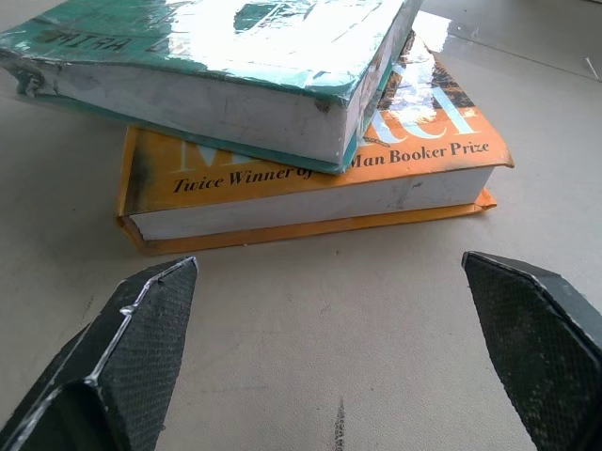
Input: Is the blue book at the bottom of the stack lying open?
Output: The bottom book is orange rather than blue, and it is closed.
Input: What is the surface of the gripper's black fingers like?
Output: The inner faces of the black fingers have a fine, mesh-like texture.
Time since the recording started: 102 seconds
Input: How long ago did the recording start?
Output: 102 seconds ago
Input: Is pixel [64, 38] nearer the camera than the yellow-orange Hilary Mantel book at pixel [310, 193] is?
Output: no
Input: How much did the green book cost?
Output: I can't tell the green book's price from the photo.
